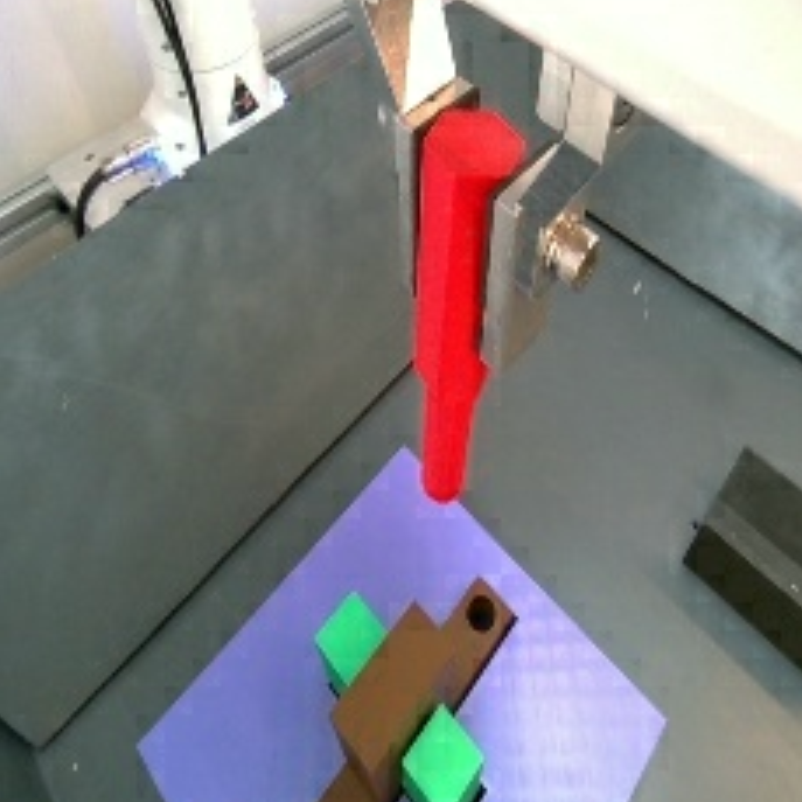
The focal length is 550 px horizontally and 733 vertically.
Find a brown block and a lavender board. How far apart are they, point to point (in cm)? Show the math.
Brown block: at (411, 674), depth ≈ 27.1 cm
Lavender board: at (565, 733), depth ≈ 33.3 cm
Gap across the image ≈ 10.4 cm
Depth gap = 33.3 − 27.1 = 6.2 cm
Straight-line distance = √(gap across the image² + depth gap²) = √(10.4² + 6.2²) = 12.1 cm
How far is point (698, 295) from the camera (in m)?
0.594
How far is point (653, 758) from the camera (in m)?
0.376
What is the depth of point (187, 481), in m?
0.428
